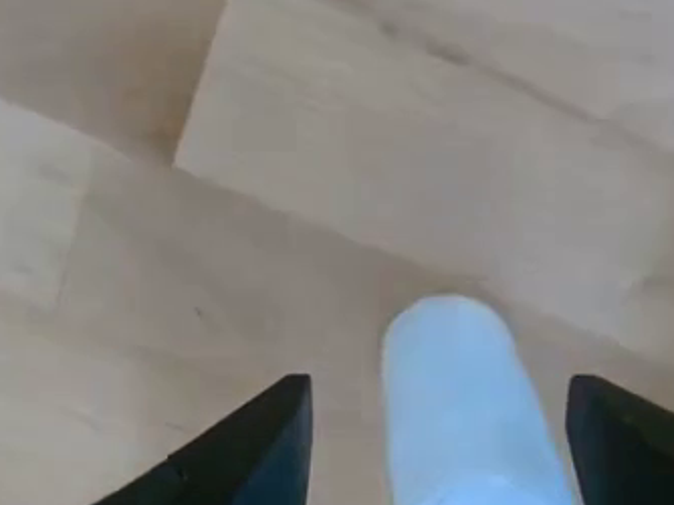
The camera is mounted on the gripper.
**Question:** left/right + up/down from the gripper axis to the white bottle
A rough figure will do.
**Answer:** 0 centimetres right, 1 centimetre down.

